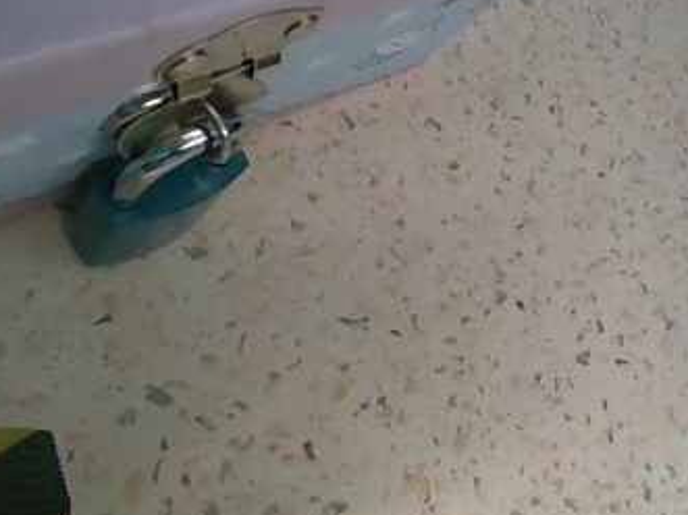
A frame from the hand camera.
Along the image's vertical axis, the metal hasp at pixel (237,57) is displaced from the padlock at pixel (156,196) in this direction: up.
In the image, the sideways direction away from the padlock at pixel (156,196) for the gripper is right.
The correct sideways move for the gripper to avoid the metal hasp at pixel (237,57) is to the right.
